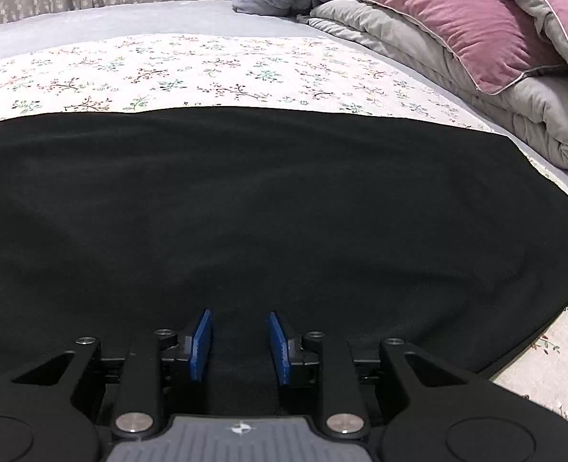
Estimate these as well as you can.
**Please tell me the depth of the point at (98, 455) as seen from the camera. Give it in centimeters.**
around 4.5cm

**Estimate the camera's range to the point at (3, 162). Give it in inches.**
around 7.4in

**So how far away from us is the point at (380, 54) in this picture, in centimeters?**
around 70.3cm

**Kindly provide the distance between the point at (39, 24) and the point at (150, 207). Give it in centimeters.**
around 99.9cm

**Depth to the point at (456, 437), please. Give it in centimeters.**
around 5.2cm

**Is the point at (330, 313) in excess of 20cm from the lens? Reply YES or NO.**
NO

